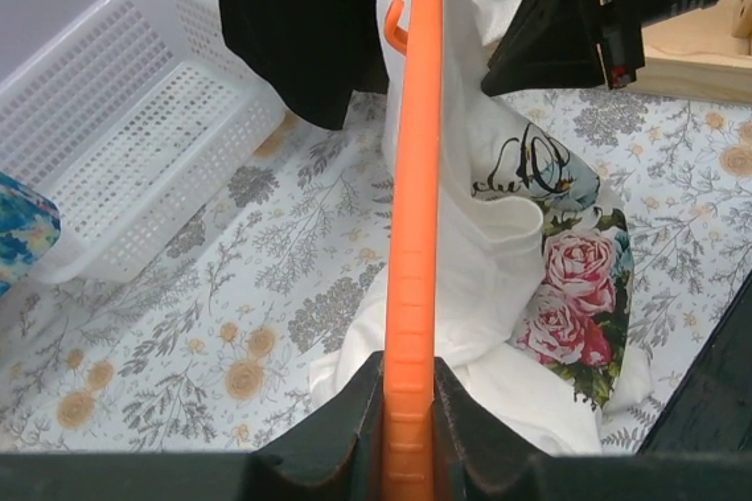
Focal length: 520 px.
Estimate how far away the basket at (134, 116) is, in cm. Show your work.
Actual size ≈ 25.6 cm
Edge pixels: (47, 45), (192, 214)
Apparent size = √((192 - 47)² + (214 - 45)²) = 223 px
Distance from the camera = focal length × actual size / apparent size = 520 × 25.6 / 223 = 59.7 cm
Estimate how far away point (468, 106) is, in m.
0.337
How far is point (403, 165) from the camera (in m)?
0.127
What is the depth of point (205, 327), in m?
0.544
